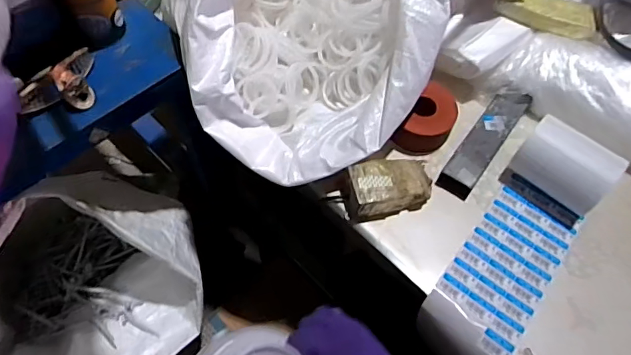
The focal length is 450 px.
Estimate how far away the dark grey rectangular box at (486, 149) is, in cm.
66.0
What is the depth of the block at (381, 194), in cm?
60.5
